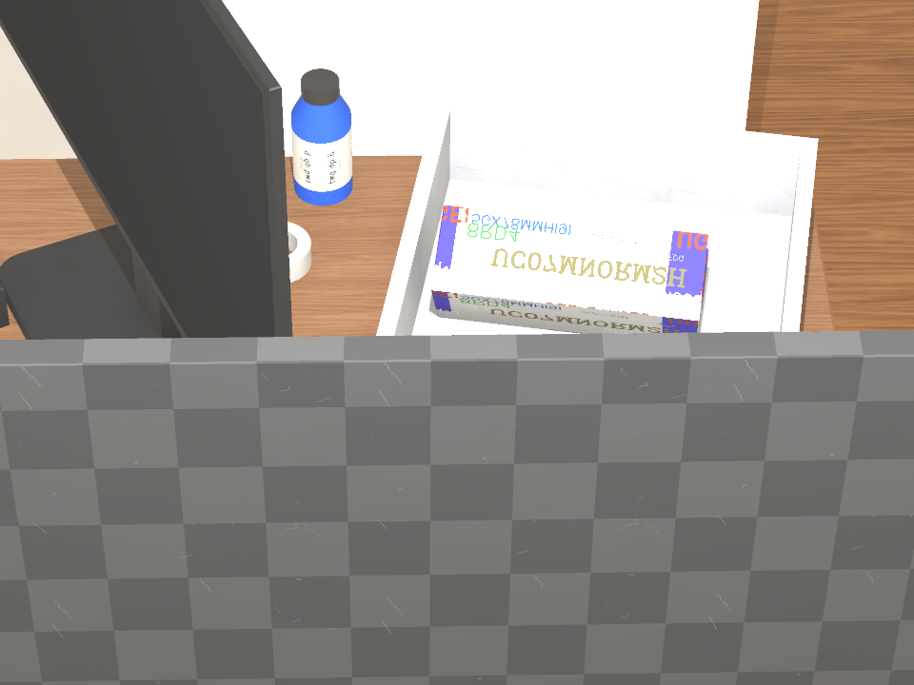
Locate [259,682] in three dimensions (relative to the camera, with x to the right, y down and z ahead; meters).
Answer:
(-0.117, 0.202, 1.650)

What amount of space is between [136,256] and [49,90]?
0.594 feet

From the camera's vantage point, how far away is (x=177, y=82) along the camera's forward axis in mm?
1783

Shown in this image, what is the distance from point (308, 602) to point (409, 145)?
46.16 inches

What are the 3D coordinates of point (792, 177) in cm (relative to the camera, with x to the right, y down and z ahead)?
(26.2, -12.9, 217.7)

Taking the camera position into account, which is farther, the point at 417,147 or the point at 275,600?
the point at 417,147

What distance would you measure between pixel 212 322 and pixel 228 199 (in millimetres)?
155

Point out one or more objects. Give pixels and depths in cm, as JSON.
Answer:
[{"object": "bottle", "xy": [322, 140], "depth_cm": 216.6}, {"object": "monitor", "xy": [159, 172], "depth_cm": 189.9}]

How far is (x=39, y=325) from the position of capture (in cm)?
209.8

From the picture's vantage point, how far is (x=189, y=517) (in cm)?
154.7

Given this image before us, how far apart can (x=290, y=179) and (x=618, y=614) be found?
2.370 feet

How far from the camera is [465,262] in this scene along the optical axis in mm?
2058

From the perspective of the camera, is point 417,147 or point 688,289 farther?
point 417,147

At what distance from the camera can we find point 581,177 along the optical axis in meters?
2.211

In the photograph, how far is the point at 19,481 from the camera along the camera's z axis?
4.997 feet

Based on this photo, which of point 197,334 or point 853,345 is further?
point 197,334

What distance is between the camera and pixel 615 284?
80.50 inches

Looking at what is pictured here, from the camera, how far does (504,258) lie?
205.6 centimetres
